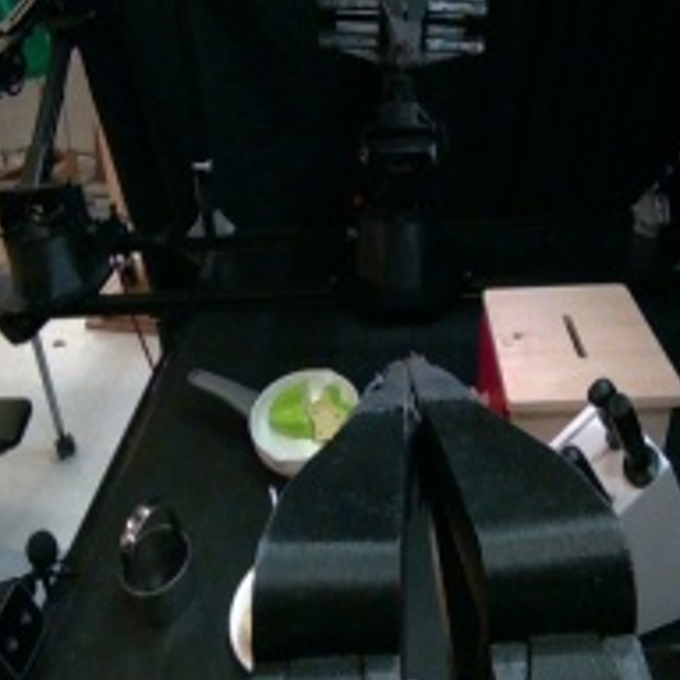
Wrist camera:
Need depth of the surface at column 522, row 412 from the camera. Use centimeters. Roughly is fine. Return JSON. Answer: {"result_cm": 50}
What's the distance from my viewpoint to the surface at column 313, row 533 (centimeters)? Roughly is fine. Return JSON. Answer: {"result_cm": 8}
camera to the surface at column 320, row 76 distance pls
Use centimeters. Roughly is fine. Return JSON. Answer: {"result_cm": 88}
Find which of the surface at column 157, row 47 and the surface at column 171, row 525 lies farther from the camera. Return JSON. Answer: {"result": "surface at column 157, row 47"}
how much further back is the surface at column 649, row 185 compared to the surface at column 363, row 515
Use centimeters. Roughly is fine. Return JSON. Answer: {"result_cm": 83}
